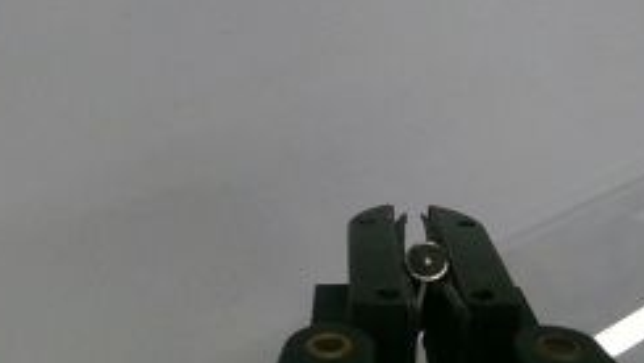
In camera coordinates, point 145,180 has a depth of 15.3 centimeters.
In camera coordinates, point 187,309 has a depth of 14.2 centimeters.
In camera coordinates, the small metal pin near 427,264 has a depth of 9.0 centimeters.
